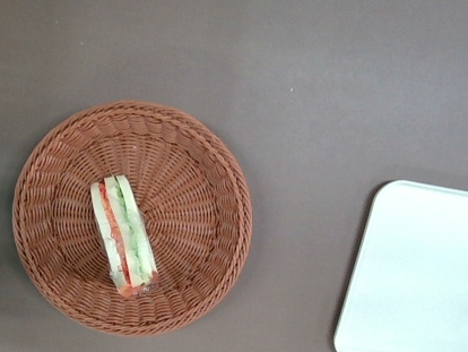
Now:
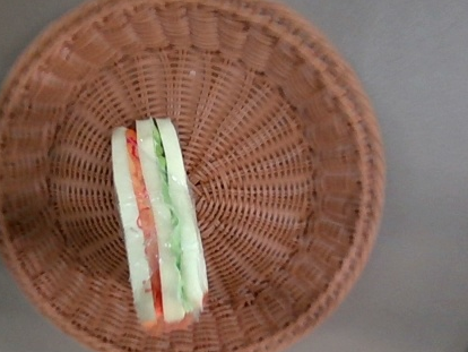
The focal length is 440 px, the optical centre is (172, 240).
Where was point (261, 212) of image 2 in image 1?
[187, 225]
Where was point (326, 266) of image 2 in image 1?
[228, 253]
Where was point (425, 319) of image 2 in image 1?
[303, 284]
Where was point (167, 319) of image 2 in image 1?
[133, 285]
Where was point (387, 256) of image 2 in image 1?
[270, 245]
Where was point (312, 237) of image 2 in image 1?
[220, 237]
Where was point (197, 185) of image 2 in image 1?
[145, 212]
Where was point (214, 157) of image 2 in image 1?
[153, 195]
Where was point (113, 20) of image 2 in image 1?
[86, 125]
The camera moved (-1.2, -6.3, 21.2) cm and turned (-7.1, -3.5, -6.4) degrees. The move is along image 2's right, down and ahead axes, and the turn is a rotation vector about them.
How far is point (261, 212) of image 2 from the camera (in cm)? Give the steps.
Match in image 1: (187, 225)
Lens distortion: small
Corrected for the turn = (187, 225) rotated by (7.1, 3.5, 6.4) degrees = (219, 173)
Shift in x = 219 - 261 = -42 px
Pixels from centre = 219 - 172 = 47 px
Depth = (focal length · move right - pixels from centre · move ahead) / shift = (440 · (-1.2) - 47 · 21.2) / (-42) = (-528 - 996.4) / (-42) = -1524.4 / (-42) = 36.3 cm
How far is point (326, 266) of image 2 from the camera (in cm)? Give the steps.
Match in image 1: (228, 253)
Lens distortion: small
Corrected for the turn = (228, 253) rotated by (7.1, 3.5, 6.4) degrees = (257, 206)
Shift in x = 257 - 326 = -69 px
Pixels from centre = 257 - 172 = 85 px
Depth = (focal length · move right - pixels from centre · move ahead) / shift = (440 · (-1.2) - 85 · 21.2) / (-69) = (-528 - 1802) / (-69) = -2330 / (-69) = 33.8 cm
